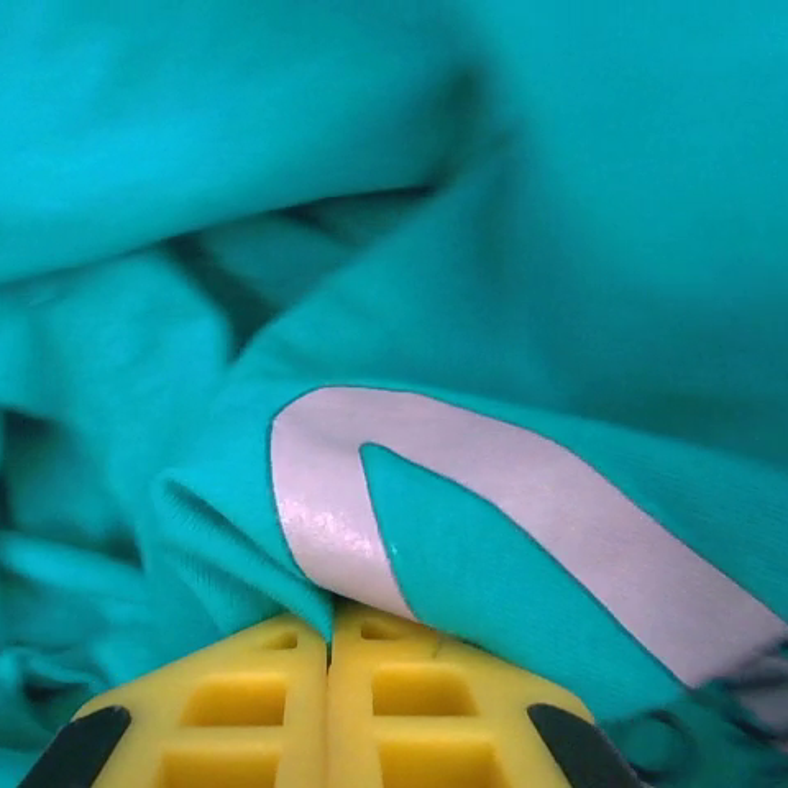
Input: Would the t-shirt located at x=40, y=164 remain out of reach after the fingertips travel 0.14 m straight toward it? Return a boolean.
Output: False
Input: Imagine someone sliding the t-shirt located at x=40, y=164 over to the shiny pale printed curve located at x=499, y=493. Right or left, in the image?
Output: Right.
Input: To place the shiny pale printed curve located at x=499, y=493 at the t-shirt located at x=40, y=164, would a person move it down or up in the picture?
Output: Up.
